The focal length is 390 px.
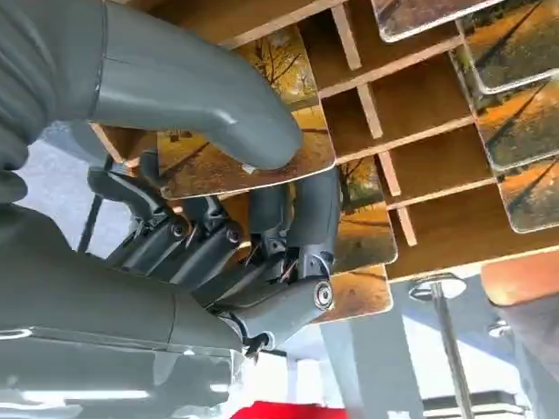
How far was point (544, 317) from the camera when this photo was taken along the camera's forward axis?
15.05 inches

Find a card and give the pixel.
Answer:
(315, 150)

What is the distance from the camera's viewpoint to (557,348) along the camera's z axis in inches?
14.95

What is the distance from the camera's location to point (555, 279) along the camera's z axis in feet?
1.235

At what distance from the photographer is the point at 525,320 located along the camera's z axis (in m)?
0.393

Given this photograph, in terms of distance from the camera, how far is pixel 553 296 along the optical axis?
379 mm
